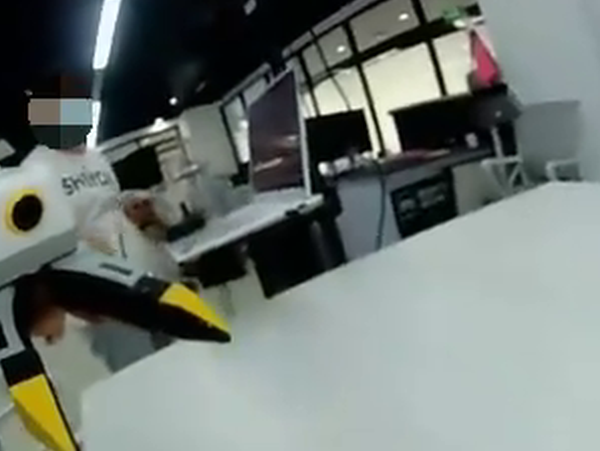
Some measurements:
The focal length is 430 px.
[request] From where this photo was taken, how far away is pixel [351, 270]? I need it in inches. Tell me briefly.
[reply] The camera is 26.5 inches from pixel [351, 270].
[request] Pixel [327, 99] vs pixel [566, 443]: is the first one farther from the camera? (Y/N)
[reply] Y
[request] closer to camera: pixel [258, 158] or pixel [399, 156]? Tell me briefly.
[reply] It looks like pixel [258, 158] is nearer.
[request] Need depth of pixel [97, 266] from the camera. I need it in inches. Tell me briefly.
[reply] Close to 10.0 inches.
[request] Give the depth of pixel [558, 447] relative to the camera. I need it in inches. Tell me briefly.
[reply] I'd say 8.0 inches.
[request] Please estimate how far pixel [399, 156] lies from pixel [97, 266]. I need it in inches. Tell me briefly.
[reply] I get 98.0 inches.
